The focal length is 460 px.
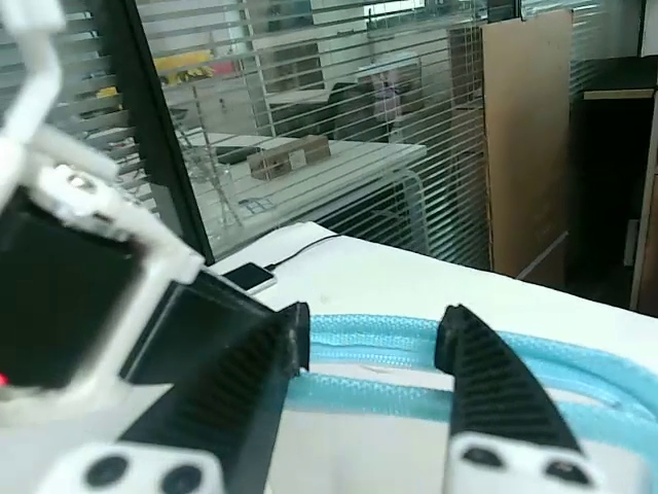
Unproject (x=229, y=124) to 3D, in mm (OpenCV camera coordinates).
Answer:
(-181, -206, 774)

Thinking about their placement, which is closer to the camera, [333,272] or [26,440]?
[26,440]

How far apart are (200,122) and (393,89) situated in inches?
17.64

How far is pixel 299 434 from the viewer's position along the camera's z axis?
36.6cm

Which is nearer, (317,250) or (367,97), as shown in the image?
(317,250)

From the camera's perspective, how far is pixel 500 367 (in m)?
0.101

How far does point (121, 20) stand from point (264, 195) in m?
0.353

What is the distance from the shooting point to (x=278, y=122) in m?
0.831

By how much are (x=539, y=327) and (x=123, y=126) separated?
59.8cm

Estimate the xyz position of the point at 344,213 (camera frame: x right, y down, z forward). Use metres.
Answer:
(0.015, -0.073, 1.003)

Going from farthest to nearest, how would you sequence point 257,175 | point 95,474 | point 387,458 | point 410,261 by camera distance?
1. point 257,175
2. point 410,261
3. point 387,458
4. point 95,474

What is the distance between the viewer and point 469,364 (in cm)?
10.3

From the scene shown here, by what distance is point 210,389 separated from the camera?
9.6 centimetres

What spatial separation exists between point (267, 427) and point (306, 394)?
0.098ft

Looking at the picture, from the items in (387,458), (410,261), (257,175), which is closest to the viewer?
(387,458)

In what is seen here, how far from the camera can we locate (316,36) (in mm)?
834

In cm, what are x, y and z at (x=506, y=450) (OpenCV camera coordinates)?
(2.8, 3.4, 7.7)

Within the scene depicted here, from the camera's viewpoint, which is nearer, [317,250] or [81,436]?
[81,436]

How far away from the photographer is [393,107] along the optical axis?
1016 mm

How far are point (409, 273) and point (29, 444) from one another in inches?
16.04

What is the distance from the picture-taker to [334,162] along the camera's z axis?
946 millimetres

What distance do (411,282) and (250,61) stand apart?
0.479 metres

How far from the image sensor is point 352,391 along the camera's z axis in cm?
13.1
